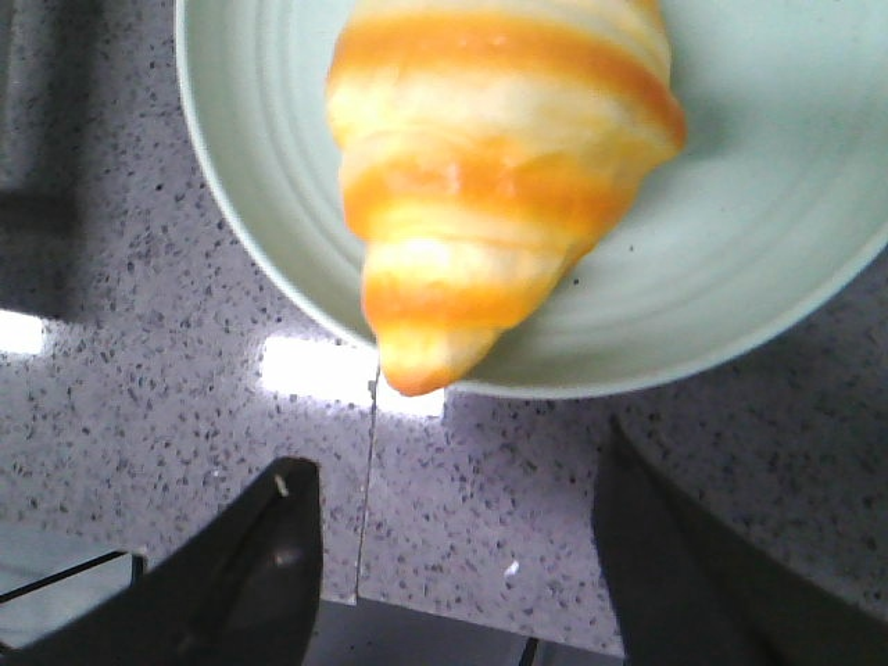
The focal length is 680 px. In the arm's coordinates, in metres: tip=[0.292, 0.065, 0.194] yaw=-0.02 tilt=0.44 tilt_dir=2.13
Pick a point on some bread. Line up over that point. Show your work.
Bread: pixel (501, 128)
Spot straight below the gripper: (529, 427)
Offset right in the image: about 0.005 m, after correcting for the viewing angle (in raw pixels, the point is left of the landing spot)
Offset up in the image: about 0.070 m
Image right, in the arm's axes = (cos(yaw), sin(yaw)) = (cos(-0.02), sin(-0.02)) = (1.000, -0.020)
Image up, in the arm's axes = (-sin(yaw), cos(yaw)) = (0.020, 1.000)
Move = offset right * image right + offset up * image up = 0.005 * (1.000, -0.020) + 0.070 * (0.020, 1.000) = (0.006, 0.070) m
New position = tip + move = (0.292, 0.065) + (0.006, 0.070) = (0.298, 0.135) m
Distance to move = sqrt(0.006^2 + 0.070^2) = 0.070 m
Lined up already (within 0.02 m)? 0.070 >= 0.02, so no
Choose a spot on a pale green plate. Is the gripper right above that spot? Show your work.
Pale green plate: pixel (756, 225)
Spot straight below the gripper: (529, 427)
Offset right in the image: about 0.060 m
Offset up in the image: about 0.054 m
Image right, in the arm's axes = (cos(yaw), sin(yaw)) = (cos(-0.02), sin(-0.02)) = (1.000, -0.020)
Image up, in the arm's axes = (-sin(yaw), cos(yaw)) = (0.020, 1.000)
Move = offset right * image right + offset up * image up = 0.060 * (1.000, -0.020) + 0.054 * (0.020, 1.000) = (0.061, 0.053) m
New position = tip + move = (0.292, 0.065) + (0.061, 0.053) = (0.353, 0.118) m
Distance to move = sqrt(0.061^2 + 0.053^2) = 0.081 m
Lined up (within 0.02 m)? 0.081 >= 0.02, so no
